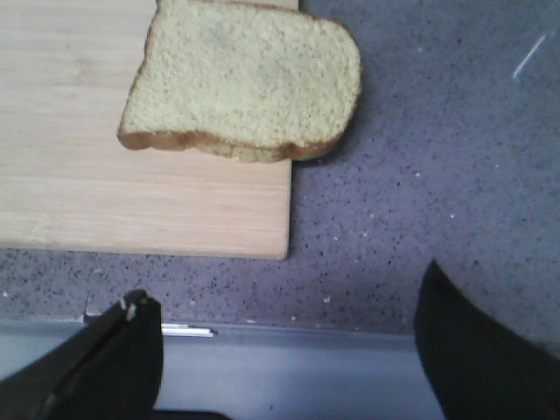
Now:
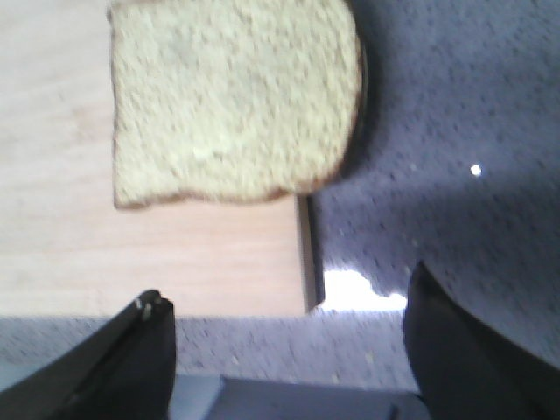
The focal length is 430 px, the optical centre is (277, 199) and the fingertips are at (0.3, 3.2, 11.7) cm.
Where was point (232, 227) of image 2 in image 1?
[228, 176]
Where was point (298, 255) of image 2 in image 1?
[287, 206]
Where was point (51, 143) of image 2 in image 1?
[41, 79]
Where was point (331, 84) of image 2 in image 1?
[339, 85]
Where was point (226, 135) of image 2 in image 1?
[249, 99]
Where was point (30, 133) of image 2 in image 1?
[16, 66]
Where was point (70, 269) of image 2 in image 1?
[22, 193]
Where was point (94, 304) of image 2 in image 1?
[42, 229]
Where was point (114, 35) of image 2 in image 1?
[158, 11]
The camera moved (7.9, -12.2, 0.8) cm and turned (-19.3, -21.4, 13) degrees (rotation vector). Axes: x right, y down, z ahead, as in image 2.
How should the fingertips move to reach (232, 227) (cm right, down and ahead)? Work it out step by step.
Same point in image 1: (228, 176)
Lens distortion: small
With the camera's turn undone = (228, 176) rotated by (19.3, 21.4, -13) degrees = (372, 13)
Parallax in y = 13 - 227 = -214 px
Pixels from centre = 13 - 199 = -186 px
Depth = (focal length * move down - pixels from centre * move ahead) / parallax = (430 * (-12.2) - (-186) * 0.8) / (-214) = (-5246 - (-148.8)) / (-214) = -5097.2 / (-214) = 23.8 cm
Right of the camera = (x - centre x) * depth / focal length = (232 - 277) * 23.8 / 430 = -2.5 cm
Down from the camera = (y - centre y) * depth / focal length = (227 - 199) * 23.8 / 430 = 1.5 cm
From the fingertips = (right, down, depth) - fingertips = (-2.5, 1.5, 23.8) - (0.3, 3.2, 11.7) = (-2.8, -1.7, 12.1) cm
Between the fingers? no
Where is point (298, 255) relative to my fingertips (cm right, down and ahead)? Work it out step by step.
Same point in image 1: (287, 206)
Lens distortion: small
With the camera's turn undone = (287, 206) rotated by (19.3, 21.4, -13) degrees = (446, 26)
Parallax in y = 26 - 255 = -229 px
Pixels from centre = 26 - 199 = -173 px
Depth = (focal length * move down - pixels from centre * move ahead) / parallax = (430 * (-12.2) - (-173) * 0.8) / (-229) = (-5246 - (-138.4)) / (-229) = -5107.6 / (-229) = 22.3 cm
Right of the camera = (x - centre x) * depth / focal length = (298 - 277) * 22.3 / 430 = 1.1 cm
Down from the camera = (y - centre y) * depth / focal length = (255 - 199) * 22.3 / 430 = 2.9 cm
From the fingertips = (right, down, depth) - fingertips = (1.1, 2.9, 22.3) - (0.3, 3.2, 11.7) = (0.8, -0.3, 10.6) cm
Between the fingers? no
